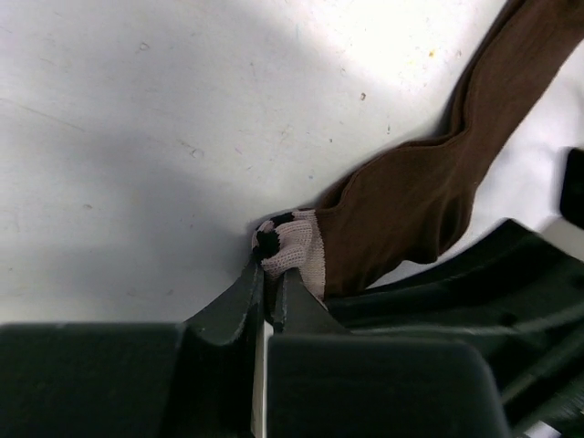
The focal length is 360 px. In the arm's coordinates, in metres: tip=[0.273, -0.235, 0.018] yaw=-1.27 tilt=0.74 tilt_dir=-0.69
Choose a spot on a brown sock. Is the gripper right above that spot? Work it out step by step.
Brown sock: pixel (402, 209)
Where the gripper would land: (264, 253)
Gap right in the image ≈ 0.075 m
Gap up in the image ≈ 0.005 m
Image right, in the arm's axes = (cos(yaw), sin(yaw)) = (cos(-1.27), sin(-1.27)) = (0.296, -0.955)
Image up, in the arm's axes = (-sin(yaw), cos(yaw)) = (0.955, 0.296)
Move = gap right × image right + gap up × image up = 0.075 × (0.296, -0.955) + 0.005 × (0.955, 0.296) = (0.027, -0.070) m
Target = tip + move = (0.273, -0.235) + (0.027, -0.070) = (0.300, -0.305) m
Distance to move = √(0.027² + (-0.070)²) = 0.075 m
Lined up (within 0.02 m)? 0.075 ≥ 0.02, so no
